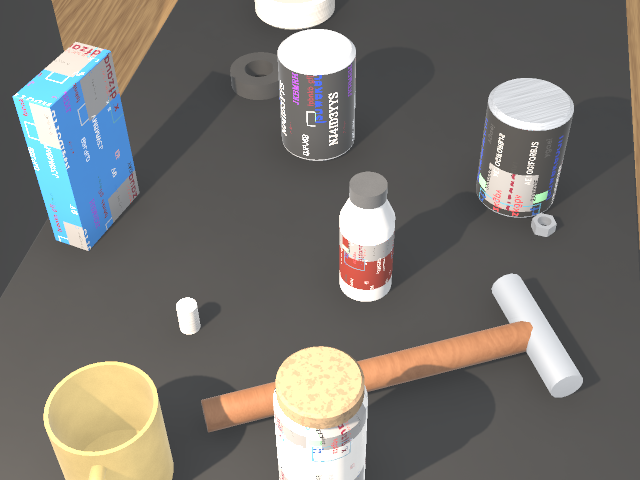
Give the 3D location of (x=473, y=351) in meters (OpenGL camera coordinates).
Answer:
(0.120, -0.087, -0.722)

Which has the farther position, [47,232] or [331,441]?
[47,232]

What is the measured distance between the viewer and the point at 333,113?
0.88 m

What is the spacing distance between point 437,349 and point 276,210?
0.758 feet

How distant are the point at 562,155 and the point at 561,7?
36.9 cm

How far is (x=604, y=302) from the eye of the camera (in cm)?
78.5

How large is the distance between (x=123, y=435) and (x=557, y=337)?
34.4 cm

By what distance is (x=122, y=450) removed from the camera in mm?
594

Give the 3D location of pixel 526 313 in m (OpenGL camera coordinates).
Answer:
(0.166, -0.059, -0.744)

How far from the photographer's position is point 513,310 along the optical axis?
2.467 feet

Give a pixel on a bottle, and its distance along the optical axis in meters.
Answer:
(366, 239), 0.737 meters

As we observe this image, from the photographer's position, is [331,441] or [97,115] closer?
[331,441]

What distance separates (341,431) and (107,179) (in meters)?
0.37

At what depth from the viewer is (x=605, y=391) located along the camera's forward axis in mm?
720

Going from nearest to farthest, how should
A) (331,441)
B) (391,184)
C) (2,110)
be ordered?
(331,441) → (391,184) → (2,110)

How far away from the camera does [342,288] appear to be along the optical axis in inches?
31.34

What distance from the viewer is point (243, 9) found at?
1.13 m

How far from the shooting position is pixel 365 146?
3.075 ft
